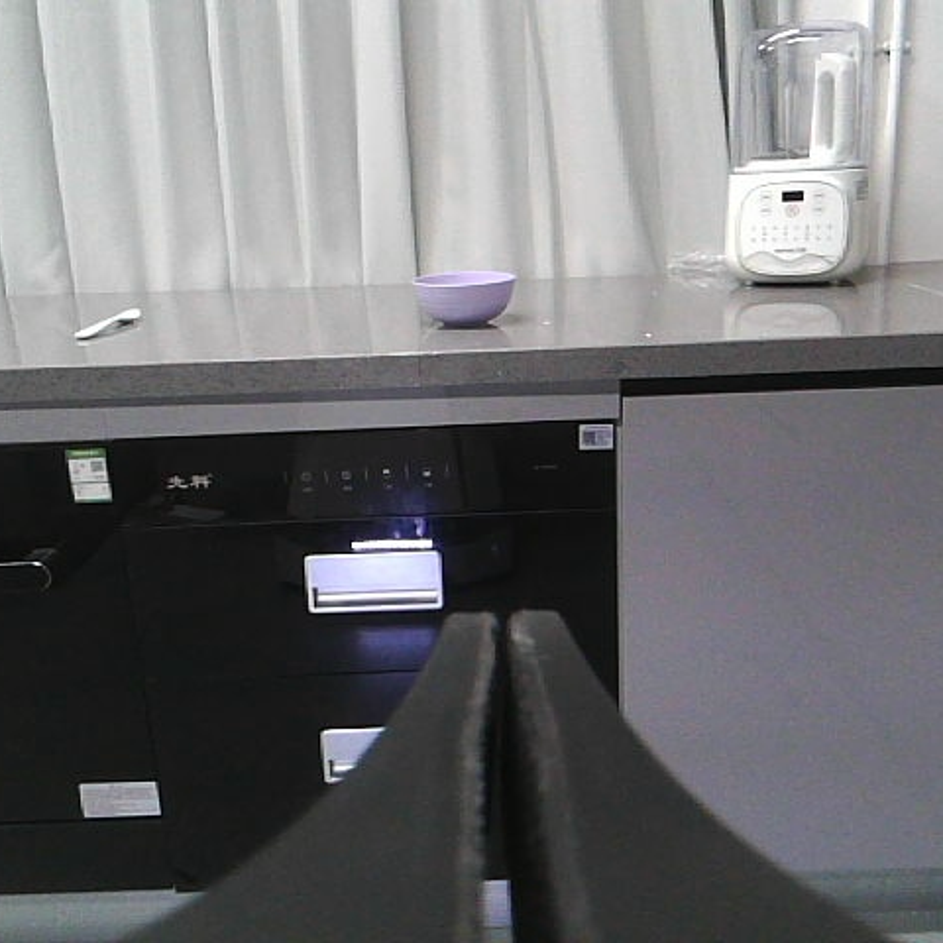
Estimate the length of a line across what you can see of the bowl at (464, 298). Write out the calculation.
True size ≈ 11.1 cm
Edges: (419, 298), (509, 298)
Size in pixels = 509 − 419 = 90 px
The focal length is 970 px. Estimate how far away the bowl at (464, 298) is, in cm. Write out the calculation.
Depth = focal length × true size ÷ size in pixels = 970 × 11.1 ÷ 90 = 119.6 cm
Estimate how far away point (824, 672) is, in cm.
120.2
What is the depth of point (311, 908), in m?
0.060
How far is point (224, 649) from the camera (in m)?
1.191
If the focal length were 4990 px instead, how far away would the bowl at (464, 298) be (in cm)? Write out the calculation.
Depth = focal length × true size ÷ size in pixels = 4990 × 11.1 ÷ 90 = 615.4 cm
